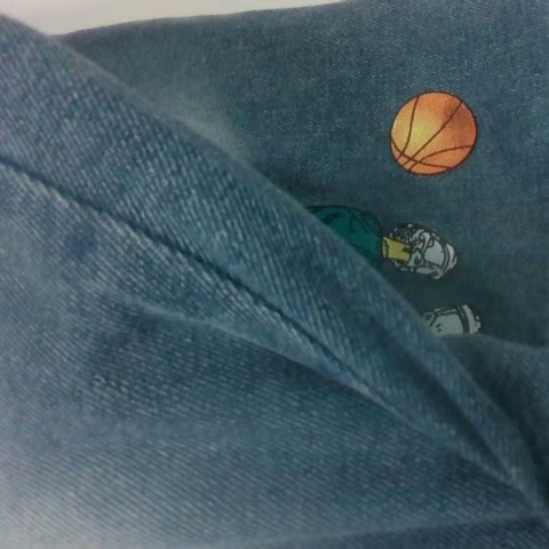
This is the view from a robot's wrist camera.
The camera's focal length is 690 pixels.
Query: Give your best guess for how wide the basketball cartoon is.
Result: 3.1 centimetres
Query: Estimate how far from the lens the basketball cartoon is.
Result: 25.3 centimetres
